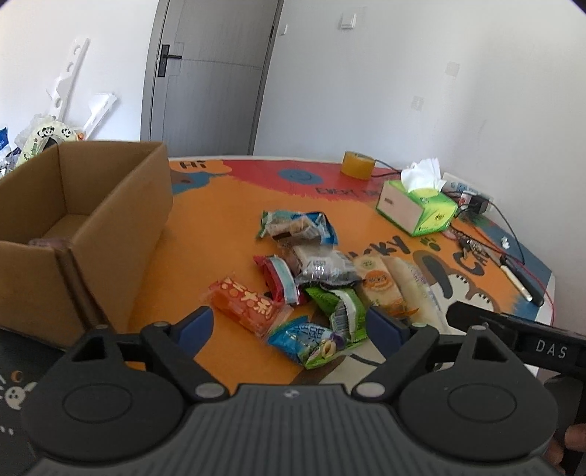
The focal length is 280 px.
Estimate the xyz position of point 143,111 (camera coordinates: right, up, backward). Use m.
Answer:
(-0.974, 0.833, -1.464)

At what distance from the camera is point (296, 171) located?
57.6cm

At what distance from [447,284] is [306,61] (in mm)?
1503

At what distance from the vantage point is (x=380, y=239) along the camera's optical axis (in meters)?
0.385

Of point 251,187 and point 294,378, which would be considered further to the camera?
point 251,187

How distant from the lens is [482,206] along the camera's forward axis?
2.003ft

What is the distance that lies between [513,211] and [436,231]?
0.425 metres

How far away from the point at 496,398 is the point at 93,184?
36.5cm

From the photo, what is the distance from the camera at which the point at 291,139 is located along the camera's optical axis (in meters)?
1.568

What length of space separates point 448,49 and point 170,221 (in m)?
1.006

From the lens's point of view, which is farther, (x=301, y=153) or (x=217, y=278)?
(x=301, y=153)

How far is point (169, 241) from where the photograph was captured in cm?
28.2

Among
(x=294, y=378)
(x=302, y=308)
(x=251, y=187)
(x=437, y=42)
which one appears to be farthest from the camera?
(x=437, y=42)

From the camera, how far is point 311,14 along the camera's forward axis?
1.227m

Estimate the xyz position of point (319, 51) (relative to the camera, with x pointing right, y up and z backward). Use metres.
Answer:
(0.146, 1.017, -1.237)

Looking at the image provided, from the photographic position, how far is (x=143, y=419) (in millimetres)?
44

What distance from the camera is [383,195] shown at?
0.452 m

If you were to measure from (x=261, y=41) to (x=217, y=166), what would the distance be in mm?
1664

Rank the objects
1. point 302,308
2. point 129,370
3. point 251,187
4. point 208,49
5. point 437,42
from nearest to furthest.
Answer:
point 129,370 → point 302,308 → point 251,187 → point 437,42 → point 208,49

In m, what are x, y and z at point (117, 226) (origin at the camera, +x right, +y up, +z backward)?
(-0.110, 0.008, -0.148)

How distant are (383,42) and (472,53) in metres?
0.418

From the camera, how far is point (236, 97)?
1756 millimetres

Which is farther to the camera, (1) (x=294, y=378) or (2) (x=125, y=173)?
(2) (x=125, y=173)
